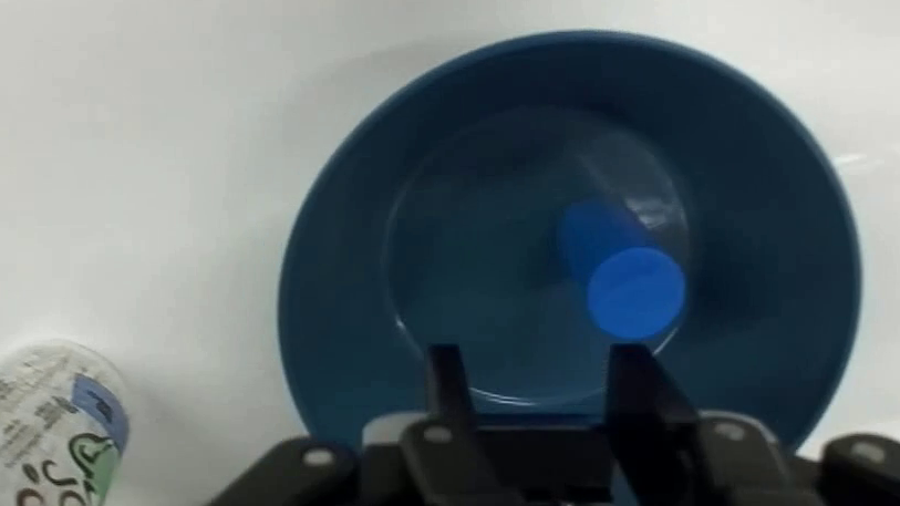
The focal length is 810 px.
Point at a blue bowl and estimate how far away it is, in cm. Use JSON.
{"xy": [420, 266], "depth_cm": 30.5}
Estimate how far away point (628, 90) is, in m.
0.25
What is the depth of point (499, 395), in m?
0.33
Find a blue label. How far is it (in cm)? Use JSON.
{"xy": [91, 399], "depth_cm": 30.0}
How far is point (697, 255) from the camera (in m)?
0.30
